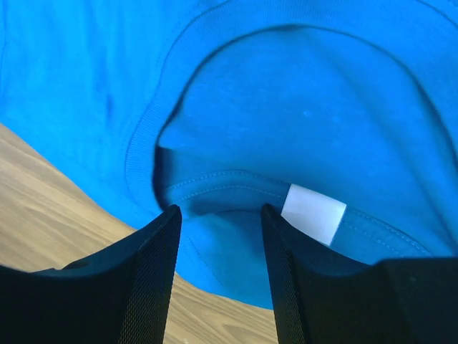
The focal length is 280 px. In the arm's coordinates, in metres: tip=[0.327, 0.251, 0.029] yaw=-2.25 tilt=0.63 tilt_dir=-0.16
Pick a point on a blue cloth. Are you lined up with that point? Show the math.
Blue cloth: pixel (226, 102)
Going straight down, the gripper lands at: (223, 206)
Gap right in the picture ≈ 0.003 m
Gap up in the picture ≈ 0.055 m
Picture right, in the arm's axes = (cos(yaw), sin(yaw)) = (cos(-2.25), sin(-2.25)) = (-0.628, -0.778)
Picture up, in the arm's axes = (-sin(yaw), cos(yaw)) = (0.778, -0.628)
Move = gap right × picture right + gap up × picture up = 0.003 × (-0.628, -0.778) + 0.055 × (0.778, -0.628) = (0.041, -0.037) m
Goal = tip + move = (0.327, 0.251) + (0.041, -0.037) = (0.368, 0.214) m
Length of the move = √(0.041² + (-0.037)²) = 0.055 m
Lined up (within 0.02 m)? 0.055 ≥ 0.02, so no
